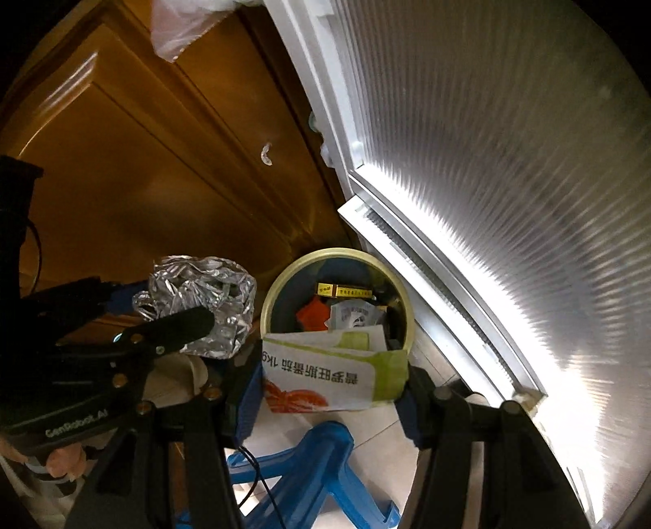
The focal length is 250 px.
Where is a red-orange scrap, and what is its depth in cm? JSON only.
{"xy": [311, 315], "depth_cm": 49.8}
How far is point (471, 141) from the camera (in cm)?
8.0
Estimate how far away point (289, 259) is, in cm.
39.9
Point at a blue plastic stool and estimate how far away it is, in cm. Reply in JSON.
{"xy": [309, 468], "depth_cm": 37.4}
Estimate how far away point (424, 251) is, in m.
0.177
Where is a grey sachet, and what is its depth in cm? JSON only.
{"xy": [354, 315], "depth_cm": 50.6}
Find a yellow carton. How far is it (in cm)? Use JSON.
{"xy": [344, 291], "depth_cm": 48.9}
